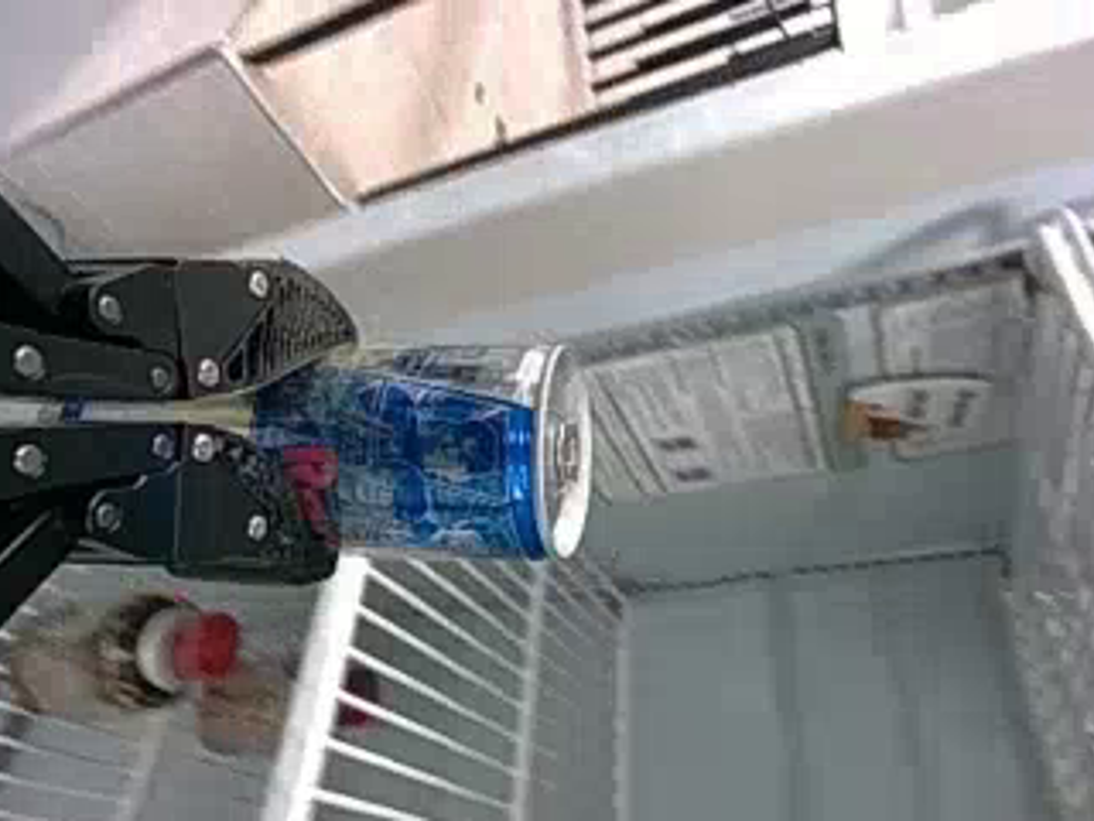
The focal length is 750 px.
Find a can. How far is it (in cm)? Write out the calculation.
Pixel: (435, 436)
Opposite edges: (420, 350), (420, 549)
Size in pixels = 549 - 350 = 199 px
Actual size ≈ 4.9 cm
Distance = focal length · actual size / size in pixels = 750 · 4.9 / 199 = 18.5 cm
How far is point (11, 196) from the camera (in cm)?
125.7
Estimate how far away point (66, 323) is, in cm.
11.9
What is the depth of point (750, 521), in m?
0.501
